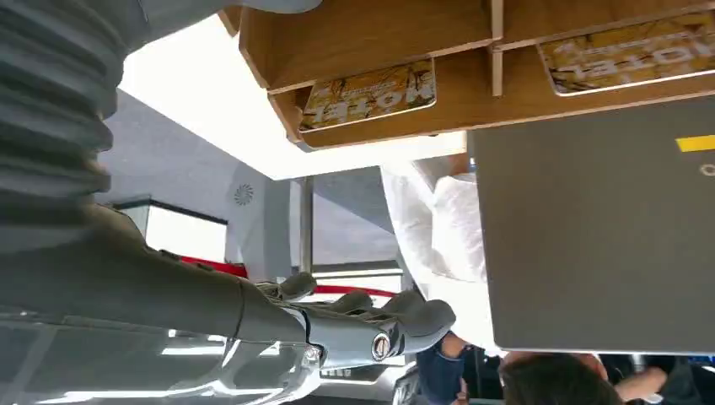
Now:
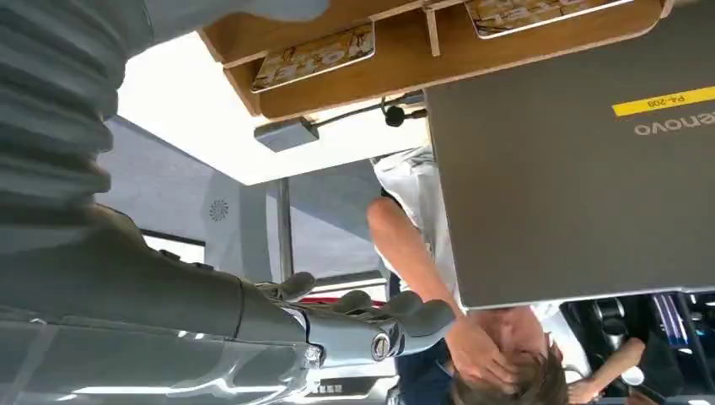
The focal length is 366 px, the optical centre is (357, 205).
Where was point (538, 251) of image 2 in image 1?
[581, 295]
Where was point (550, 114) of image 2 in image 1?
[604, 143]
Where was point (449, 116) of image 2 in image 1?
[493, 136]
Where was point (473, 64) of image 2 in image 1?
[537, 108]
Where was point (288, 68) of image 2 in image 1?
[339, 106]
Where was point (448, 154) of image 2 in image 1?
[489, 179]
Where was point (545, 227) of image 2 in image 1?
[591, 269]
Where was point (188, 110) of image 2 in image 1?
[223, 108]
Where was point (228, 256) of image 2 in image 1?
[250, 241]
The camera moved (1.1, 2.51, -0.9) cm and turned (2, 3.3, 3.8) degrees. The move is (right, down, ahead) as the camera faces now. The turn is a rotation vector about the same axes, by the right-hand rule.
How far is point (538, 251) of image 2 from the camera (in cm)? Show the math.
Match in image 1: (581, 295)
Lens distortion: small
With the camera's turn undone = (581, 295) rotated by (-2, -3.3, -3.8) degrees = (560, 291)
Shift in y = 291 - 251 = 40 px
Pixels from centre = 291 - 205 = 86 px
Depth = (focal length * move down - pixels from centre * move ahead) / shift = (366 * 2.51 - 86 * (-0.9)) / 40 = (918.66 - (-77.4)) / 40 = 996.06 / 40 = 24.9 cm
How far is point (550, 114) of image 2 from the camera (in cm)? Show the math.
Match in image 1: (604, 143)
Lens distortion: small
With the camera's turn undone = (604, 143) rotated by (-2, -3.3, -3.8) degrees = (569, 143)
Shift in y = 143 - 114 = 29 px
Pixels from centre = 143 - 205 = -62 px
Depth = (focal length * move down - pixels from centre * move ahead) / shift = (366 * 2.51 - (-62) * (-0.9)) / 29 = (918.66 - 55.8) / 29 = 862.86 / 29 = 29.8 cm
